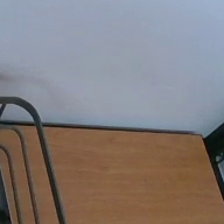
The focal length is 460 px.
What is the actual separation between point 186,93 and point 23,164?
208 mm

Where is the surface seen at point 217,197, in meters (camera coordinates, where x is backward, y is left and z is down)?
(-0.599, -0.128, 0.106)

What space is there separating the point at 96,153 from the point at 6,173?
11.7 cm

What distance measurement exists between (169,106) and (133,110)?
45 millimetres

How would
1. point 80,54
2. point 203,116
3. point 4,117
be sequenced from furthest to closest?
point 203,116 → point 4,117 → point 80,54

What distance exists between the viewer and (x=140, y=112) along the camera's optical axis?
578 mm

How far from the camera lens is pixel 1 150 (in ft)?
1.634

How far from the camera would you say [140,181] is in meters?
0.560

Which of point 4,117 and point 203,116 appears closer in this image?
point 4,117

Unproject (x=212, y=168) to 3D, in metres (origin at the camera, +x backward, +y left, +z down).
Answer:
(-0.624, -0.128, 0.073)

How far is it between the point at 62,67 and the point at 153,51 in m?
0.093

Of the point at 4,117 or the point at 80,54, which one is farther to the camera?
the point at 4,117

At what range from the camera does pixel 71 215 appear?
494mm

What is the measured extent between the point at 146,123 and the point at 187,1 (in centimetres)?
21.5

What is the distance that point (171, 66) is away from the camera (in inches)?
19.81

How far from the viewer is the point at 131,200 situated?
54.0 centimetres

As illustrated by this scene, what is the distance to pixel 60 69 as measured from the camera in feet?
1.531

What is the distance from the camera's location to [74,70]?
474 mm

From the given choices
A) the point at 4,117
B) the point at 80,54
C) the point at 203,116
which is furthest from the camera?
the point at 203,116

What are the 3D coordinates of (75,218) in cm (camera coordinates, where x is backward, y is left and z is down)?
(-49.5, 4.0, 11.5)

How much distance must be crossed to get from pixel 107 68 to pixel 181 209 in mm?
199

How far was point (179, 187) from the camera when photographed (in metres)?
0.581
